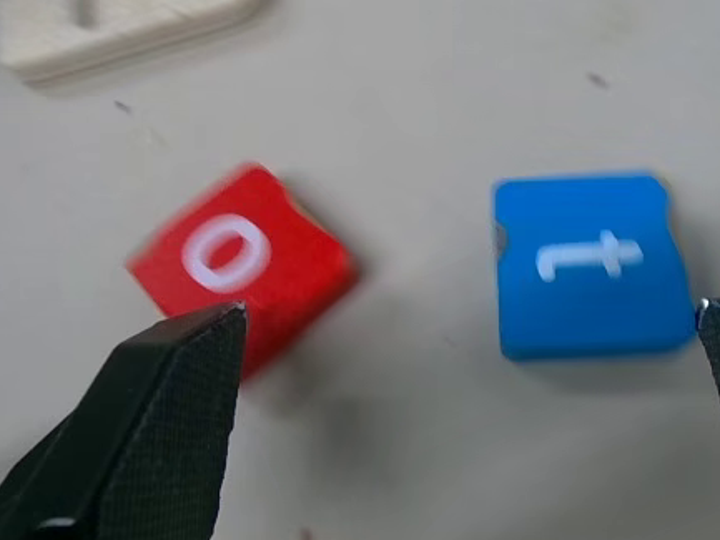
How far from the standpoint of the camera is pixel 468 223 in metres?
0.128

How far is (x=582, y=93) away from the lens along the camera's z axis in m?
0.134

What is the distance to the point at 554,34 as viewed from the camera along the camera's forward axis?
0.143m

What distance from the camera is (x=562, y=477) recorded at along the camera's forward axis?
10.5cm

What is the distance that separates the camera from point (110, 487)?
2.40 inches

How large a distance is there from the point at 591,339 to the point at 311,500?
0.177 ft

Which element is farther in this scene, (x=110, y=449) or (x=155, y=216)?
(x=155, y=216)

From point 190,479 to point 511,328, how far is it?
0.181 feet

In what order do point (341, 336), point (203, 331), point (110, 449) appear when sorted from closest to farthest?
point (110, 449)
point (203, 331)
point (341, 336)

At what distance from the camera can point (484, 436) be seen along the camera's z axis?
111 mm

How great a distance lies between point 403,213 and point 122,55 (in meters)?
0.083

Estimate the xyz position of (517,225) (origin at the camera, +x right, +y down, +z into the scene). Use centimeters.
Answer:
(2.8, -0.8, 11.3)

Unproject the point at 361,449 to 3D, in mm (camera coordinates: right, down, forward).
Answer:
(0, 31, 115)

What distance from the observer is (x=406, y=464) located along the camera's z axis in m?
0.112

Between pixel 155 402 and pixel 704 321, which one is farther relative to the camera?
pixel 704 321

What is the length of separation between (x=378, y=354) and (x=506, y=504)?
0.113ft

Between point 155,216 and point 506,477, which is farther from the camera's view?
point 155,216

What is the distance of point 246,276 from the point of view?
0.124 m

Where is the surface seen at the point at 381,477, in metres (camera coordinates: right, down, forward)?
(0.004, 0.035, 0.112)

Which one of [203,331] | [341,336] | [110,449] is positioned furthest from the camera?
[341,336]

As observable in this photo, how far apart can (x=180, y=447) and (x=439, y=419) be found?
52 mm

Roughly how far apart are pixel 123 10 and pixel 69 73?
0.021 m

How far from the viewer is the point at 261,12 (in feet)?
0.529
